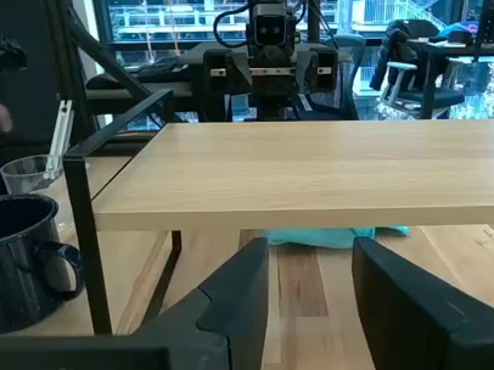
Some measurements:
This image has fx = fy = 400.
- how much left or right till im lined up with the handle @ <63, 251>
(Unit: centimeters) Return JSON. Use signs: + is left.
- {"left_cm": 19.1}
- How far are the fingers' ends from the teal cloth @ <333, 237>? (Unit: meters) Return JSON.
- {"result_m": 0.335}
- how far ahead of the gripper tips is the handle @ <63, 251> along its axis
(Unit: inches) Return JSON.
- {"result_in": 7.7}
